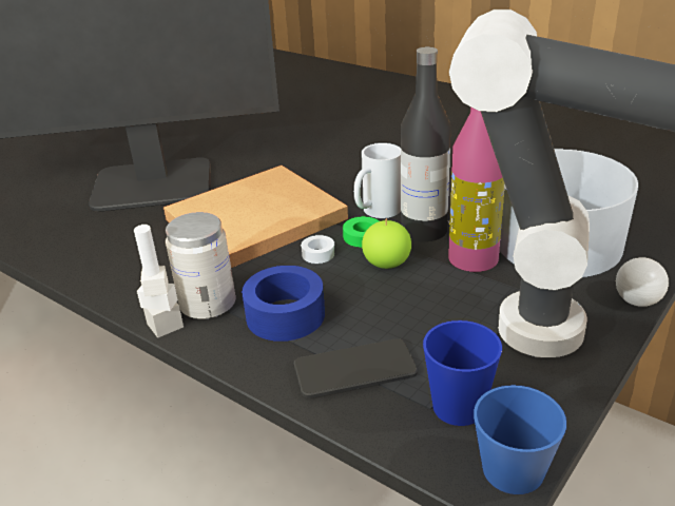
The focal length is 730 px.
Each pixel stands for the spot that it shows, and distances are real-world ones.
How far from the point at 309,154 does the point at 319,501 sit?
0.812m

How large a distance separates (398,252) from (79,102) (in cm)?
64.0

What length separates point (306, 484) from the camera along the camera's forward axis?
1.745 meters

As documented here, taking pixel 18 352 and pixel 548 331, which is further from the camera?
pixel 18 352

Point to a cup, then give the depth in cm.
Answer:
(464,354), 86.4 cm

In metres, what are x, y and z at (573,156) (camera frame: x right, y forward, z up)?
(0.379, 1.172, 0.155)

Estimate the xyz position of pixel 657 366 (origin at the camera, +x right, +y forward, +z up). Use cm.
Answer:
(78.5, 178.7, -27.8)

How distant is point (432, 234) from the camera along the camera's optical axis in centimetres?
117.1

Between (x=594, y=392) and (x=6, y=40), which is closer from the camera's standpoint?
(x=594, y=392)

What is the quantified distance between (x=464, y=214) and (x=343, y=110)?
2.261 feet

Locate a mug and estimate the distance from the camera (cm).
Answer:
[380, 180], 120.8 cm

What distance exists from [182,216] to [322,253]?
0.754ft

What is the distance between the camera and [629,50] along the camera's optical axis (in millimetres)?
1478

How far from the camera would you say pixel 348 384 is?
35.22 inches

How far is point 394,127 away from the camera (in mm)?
1566

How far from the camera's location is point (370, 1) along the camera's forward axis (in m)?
1.799

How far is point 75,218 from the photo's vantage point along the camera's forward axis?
1.300m

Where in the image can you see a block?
(164, 319)

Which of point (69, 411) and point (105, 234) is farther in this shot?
point (69, 411)

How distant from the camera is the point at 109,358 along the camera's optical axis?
216.7 cm
